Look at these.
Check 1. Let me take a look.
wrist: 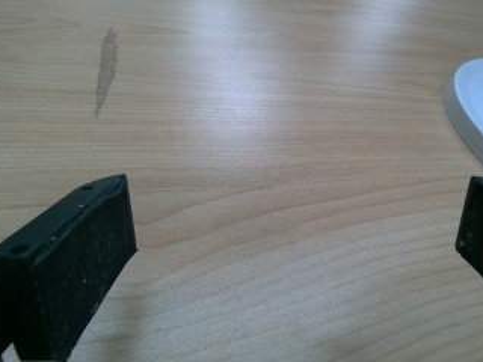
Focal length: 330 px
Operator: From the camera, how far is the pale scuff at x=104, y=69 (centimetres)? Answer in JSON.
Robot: {"value_cm": 19.3}
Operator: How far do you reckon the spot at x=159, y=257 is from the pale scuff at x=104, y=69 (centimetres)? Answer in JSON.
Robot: {"value_cm": 12.6}
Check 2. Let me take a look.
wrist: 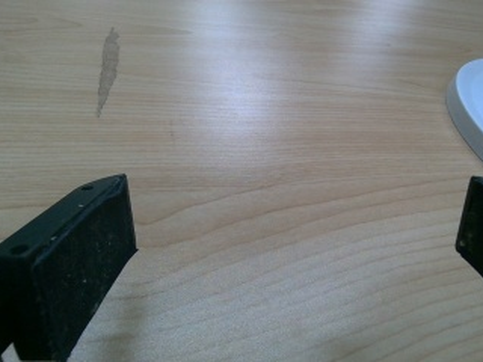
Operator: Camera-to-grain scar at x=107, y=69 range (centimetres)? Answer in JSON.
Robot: {"value_cm": 19.4}
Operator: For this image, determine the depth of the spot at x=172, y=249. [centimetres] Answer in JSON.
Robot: {"value_cm": 12.6}
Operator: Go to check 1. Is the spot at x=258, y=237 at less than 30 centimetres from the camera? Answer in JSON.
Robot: {"value": true}
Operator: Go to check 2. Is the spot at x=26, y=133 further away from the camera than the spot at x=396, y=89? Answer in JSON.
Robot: {"value": false}
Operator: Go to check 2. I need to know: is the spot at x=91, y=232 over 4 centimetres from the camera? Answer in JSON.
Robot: {"value": true}
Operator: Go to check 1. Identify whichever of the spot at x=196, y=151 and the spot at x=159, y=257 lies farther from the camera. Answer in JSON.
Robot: {"value": "spot at x=196, y=151"}
